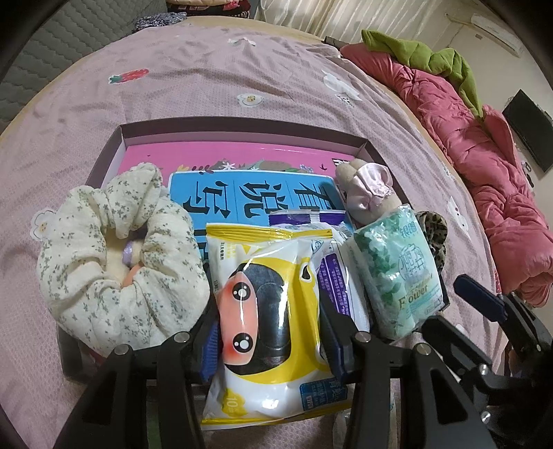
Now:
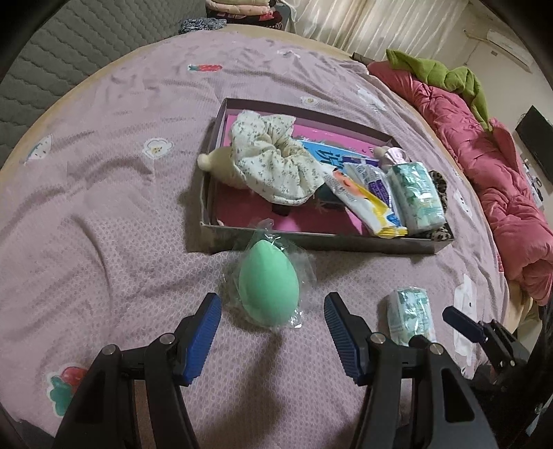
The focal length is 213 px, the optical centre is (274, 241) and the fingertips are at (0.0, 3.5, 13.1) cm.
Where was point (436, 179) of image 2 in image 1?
[430, 224]
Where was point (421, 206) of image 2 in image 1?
[406, 303]
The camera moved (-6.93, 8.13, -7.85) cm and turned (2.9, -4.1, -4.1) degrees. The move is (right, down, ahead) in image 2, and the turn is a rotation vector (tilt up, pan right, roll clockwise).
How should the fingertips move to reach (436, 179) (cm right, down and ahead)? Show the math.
In image 1: (430, 224)
Lens distortion: too large to triangulate
Depth ≈ 20.6 cm
Right of the camera ≈ 20.9 cm
Down from the camera ≈ -8.0 cm
From the fingertips = (right, down, depth) − fingertips = (20.9, -8.0, 20.6) − (0.0, 3.5, 13.1) = (20.9, -11.5, 7.5) cm
Between the fingers? no
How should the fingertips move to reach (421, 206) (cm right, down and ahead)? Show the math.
In image 1: (406, 303)
Lens distortion: too large to triangulate
Depth ≈ 18.0 cm
Right of the camera ≈ 15.4 cm
Down from the camera ≈ -3.7 cm
From the fingertips = (right, down, depth) − fingertips = (15.4, -3.7, 18.0) − (0.0, 3.5, 13.1) = (15.4, -7.2, 4.9) cm
Between the fingers? no
